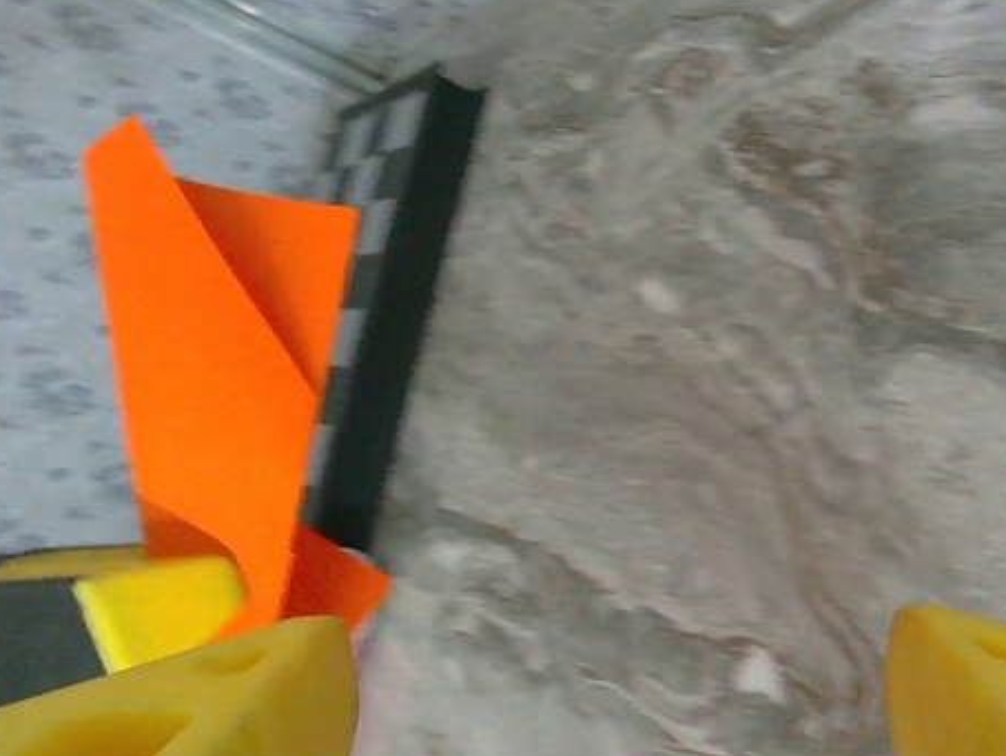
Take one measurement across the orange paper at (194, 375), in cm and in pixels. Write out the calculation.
Physical span ≈ 5.7 cm
Opposite edges: (118, 382), (327, 365)
Apparent span = √((327 - 118)² + (382 - 365)²) = 210 px
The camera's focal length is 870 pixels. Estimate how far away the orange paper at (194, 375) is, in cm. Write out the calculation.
Distance from the camera = focal length · physical span / apparent span = 870 · 5.7 / 210 = 23.6 cm
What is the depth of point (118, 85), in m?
0.709
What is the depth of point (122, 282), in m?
0.239
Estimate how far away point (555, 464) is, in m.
0.442
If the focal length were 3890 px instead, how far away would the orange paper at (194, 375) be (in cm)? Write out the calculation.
Distance from the camera = focal length · physical span / apparent span = 3890 · 5.7 / 210 = 105.6 cm
